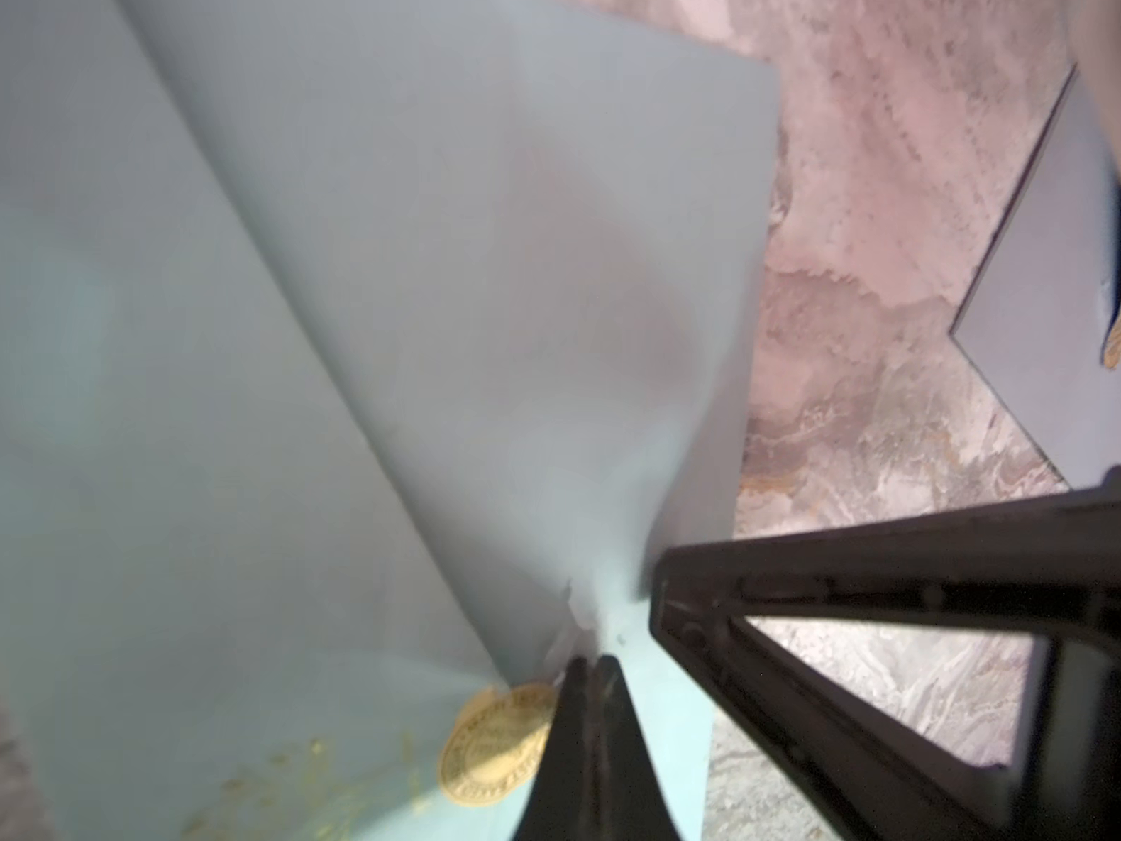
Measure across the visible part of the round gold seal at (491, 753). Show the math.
Physical size ≈ 2.2 cm
Edges: (476, 805), (510, 691)
Size in pixels = √((510 - 476)² + (805 - 691)²) = 119 px
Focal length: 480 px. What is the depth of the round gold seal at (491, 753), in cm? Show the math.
Distance = focal length × physical size / size in pixels = 480 × 2.2 / 119 = 8.9 cm
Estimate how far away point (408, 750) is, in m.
0.080
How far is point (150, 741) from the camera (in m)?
0.061
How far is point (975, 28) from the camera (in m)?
0.109
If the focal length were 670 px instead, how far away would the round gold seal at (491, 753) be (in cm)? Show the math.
Distance = focal length × physical size / size in pixels = 670 × 2.2 / 119 = 12.4 cm
